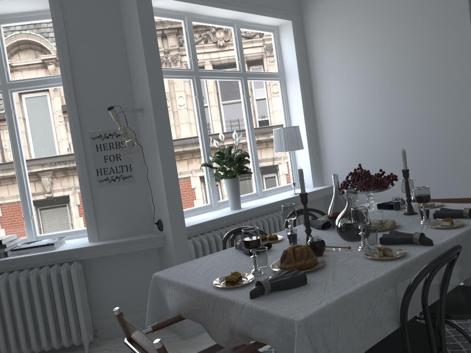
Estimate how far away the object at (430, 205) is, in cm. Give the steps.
Edges: (414, 205), (443, 204)
Real size ≈ 20.3 cm
Size in pixels = √((443 - 414)² + (205 - 204)²) = 29 px
Focal length ≈ 410 px
Distance from the camera = focal length × real size / size in pixels = 410 × 20.3 / 29 = 287.0 cm
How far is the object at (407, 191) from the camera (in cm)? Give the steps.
Edges: (407, 176), (410, 214)
Real size ≈ 26.4 cm
Size in pixels = √((410 - 407)² + (214 - 176)²) = 38 px
Distance from the camera = focal length × real size / size in pixels = 410 × 26.4 / 38 = 284.8 cm
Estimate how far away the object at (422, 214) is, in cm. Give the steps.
Edges: (425, 203), (425, 221)
Real size ≈ 11.2 cm
Size in pixels = 221 - 203 = 18 px
Distance from the camera = focal length × real size / size in pixels = 410 × 11.2 / 18 = 255.1 cm
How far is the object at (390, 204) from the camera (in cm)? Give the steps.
Edges: (377, 208), (405, 201)
Real size ≈ 21.3 cm
Size in pixels = √((405 - 377)² + (208 - 201)²) = 29 px
Distance from the camera = focal length × real size / size in pixels = 410 × 21.3 / 29 = 301.1 cm
